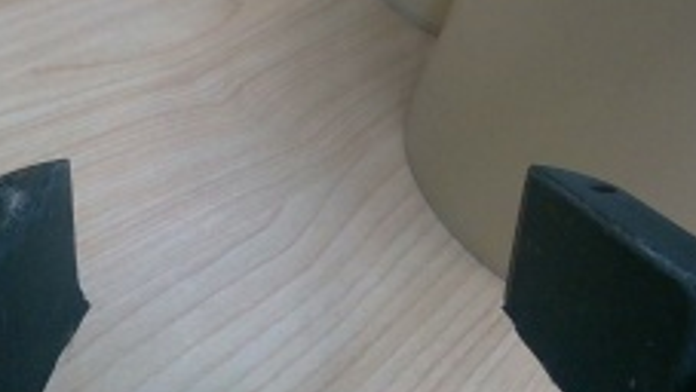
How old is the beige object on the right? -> I can't tell its age from a photo.
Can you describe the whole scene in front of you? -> I see a light surface with a wood-grain pattern, with my two dark gripper fingers at the left and right edges. A large, smooth beige object with a curved edge fills much of the right side, partly behind the right finger. A small part of another pale object shows at the top.
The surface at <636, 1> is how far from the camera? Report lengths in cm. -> 16.4
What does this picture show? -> It shows two dark gripper fingers over a light wood-grain surface, with a large, smooth beige object with a curved edge on the right.
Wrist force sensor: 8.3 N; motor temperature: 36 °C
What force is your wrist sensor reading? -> 8.3 N
